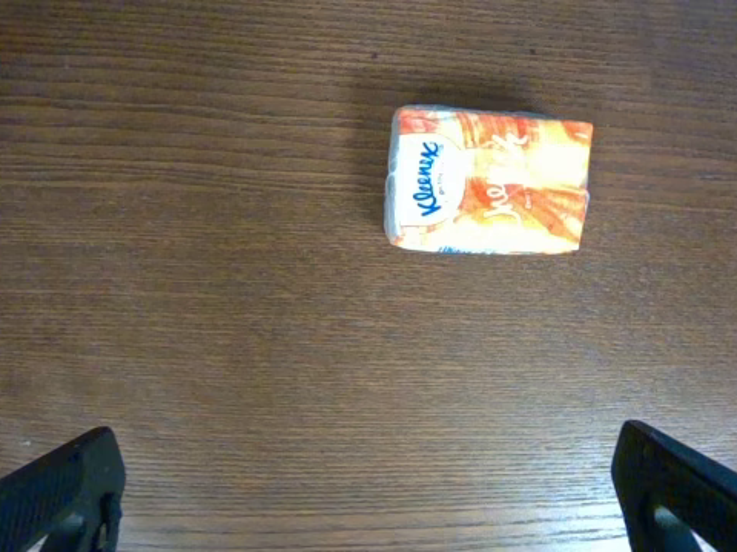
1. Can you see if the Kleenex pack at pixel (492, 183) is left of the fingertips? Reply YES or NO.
NO.
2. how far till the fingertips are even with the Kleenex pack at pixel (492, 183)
114 mm.
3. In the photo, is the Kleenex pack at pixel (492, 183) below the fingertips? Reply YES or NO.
NO.
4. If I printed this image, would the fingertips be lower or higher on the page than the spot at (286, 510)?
Higher.
